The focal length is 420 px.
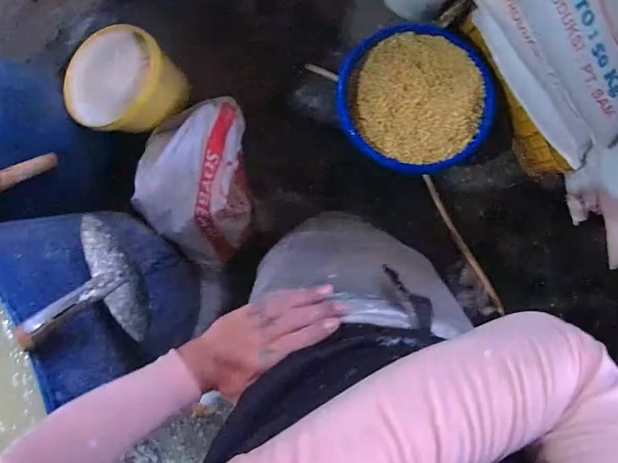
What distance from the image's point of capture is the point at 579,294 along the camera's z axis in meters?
1.32

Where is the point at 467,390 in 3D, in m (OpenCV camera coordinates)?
(0.077, 0.077, 0.184)

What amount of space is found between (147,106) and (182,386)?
3.032 feet

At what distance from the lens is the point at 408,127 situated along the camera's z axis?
3.836 ft

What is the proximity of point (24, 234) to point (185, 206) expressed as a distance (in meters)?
0.48

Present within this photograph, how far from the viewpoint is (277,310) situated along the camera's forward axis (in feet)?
1.35

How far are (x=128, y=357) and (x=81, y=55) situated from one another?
82.7 centimetres

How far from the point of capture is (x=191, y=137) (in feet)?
3.80

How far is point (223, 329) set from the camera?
43.0 cm

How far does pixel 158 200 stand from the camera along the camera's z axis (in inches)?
43.79

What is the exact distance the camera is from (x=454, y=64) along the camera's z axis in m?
1.14

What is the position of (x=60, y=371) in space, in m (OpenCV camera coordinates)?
(-0.428, 0.212, 0.589)

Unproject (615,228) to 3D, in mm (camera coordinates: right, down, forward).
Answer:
(899, -37, 1012)

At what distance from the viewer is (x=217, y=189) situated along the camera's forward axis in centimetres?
109.9

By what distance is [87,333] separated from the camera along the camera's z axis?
68.2 cm

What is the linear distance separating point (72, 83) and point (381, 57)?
35.47 inches

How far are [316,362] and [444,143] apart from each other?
97.1 cm
